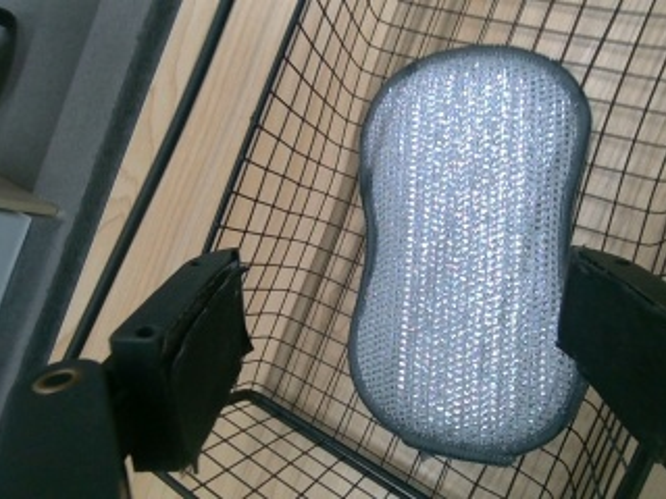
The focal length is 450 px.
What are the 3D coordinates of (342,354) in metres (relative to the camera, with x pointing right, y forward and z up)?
(0.005, 0.225, -0.052)

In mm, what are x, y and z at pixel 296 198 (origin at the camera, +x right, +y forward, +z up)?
(-19, 245, 27)

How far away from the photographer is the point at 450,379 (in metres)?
0.181

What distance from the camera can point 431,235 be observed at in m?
0.192

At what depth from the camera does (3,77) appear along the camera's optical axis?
1408 millimetres

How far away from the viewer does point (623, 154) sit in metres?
0.180

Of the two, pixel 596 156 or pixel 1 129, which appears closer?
pixel 596 156

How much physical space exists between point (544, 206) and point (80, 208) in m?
1.284

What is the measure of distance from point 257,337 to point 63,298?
1157 mm

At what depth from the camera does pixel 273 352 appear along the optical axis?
0.795ft

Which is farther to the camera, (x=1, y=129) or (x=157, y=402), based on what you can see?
(x=1, y=129)

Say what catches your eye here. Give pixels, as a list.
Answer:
- wire basket (319, 156)

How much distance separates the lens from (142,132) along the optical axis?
11.84 inches

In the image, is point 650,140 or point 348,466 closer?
point 650,140

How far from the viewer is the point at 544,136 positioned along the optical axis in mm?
178

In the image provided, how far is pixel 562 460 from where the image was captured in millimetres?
179

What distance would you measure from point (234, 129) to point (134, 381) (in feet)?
0.727

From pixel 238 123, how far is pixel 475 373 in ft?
0.623
